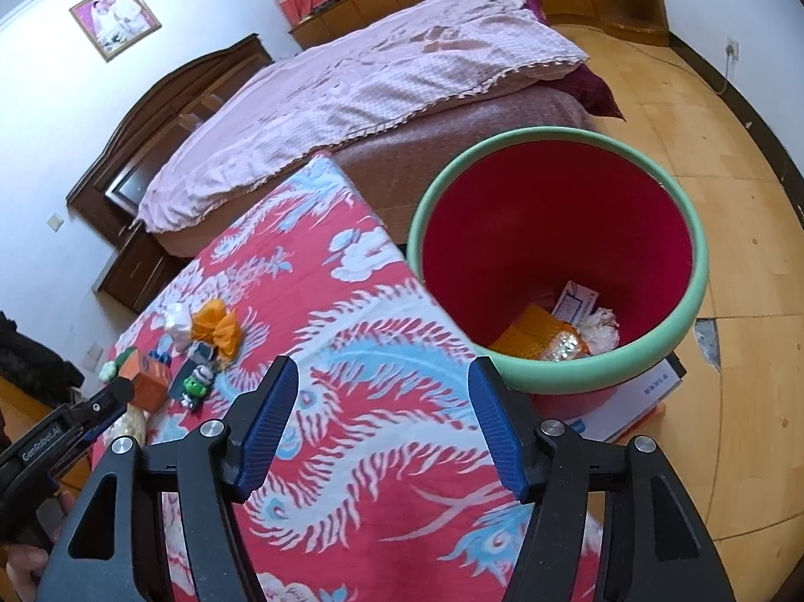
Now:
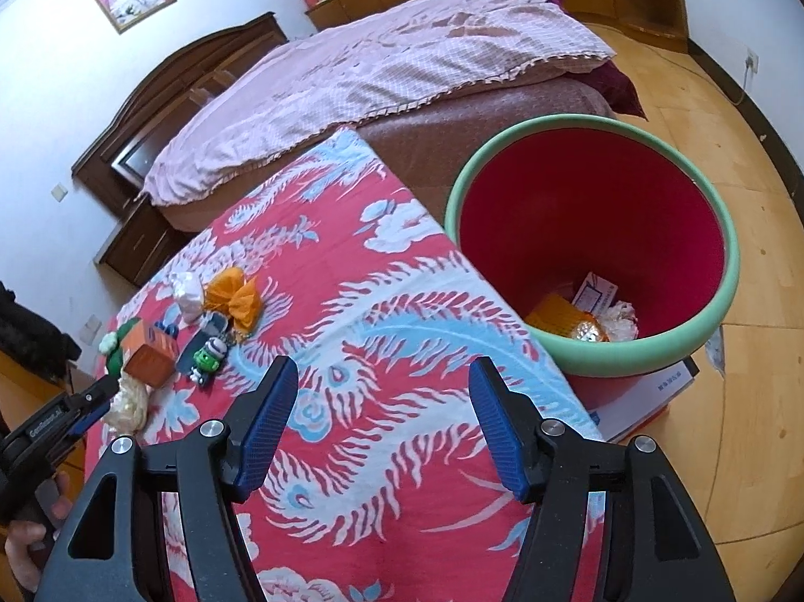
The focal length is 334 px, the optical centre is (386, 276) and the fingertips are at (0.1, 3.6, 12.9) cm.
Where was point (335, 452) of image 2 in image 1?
[305, 468]
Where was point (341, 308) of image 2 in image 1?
[310, 336]
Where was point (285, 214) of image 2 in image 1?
[264, 245]
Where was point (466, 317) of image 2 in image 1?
[418, 343]
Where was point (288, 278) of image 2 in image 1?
[265, 307]
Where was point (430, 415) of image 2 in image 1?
[385, 435]
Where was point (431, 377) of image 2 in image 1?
[386, 399]
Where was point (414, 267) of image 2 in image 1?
[374, 295]
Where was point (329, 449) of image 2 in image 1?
[300, 465]
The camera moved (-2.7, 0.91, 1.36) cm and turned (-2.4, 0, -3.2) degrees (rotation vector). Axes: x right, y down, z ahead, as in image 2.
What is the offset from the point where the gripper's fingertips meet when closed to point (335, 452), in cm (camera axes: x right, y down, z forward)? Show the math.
In image 1: (305, 468)
Lens distortion: too large to triangulate
Estimated depth ≈ 16.3 cm
Right of the camera ≈ -2.8 cm
Down from the camera ≈ 9.7 cm
Offset = (right, down, depth) − fingertips = (-2.8, 9.7, 16.3) − (0.1, 3.6, 12.9) = (-2.9, 6.1, 3.4) cm
Between the fingers? no
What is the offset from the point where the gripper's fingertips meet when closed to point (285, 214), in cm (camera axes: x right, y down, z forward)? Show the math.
In image 1: (264, 245)
Lens distortion: too large to triangulate
Estimated depth ≈ 34.6 cm
Right of the camera ≈ -10.9 cm
Down from the camera ≈ -6.7 cm
Offset = (right, down, depth) − fingertips = (-10.9, -6.7, 34.6) − (0.1, 3.6, 12.9) = (-11.0, -10.3, 21.7) cm
Between the fingers? no
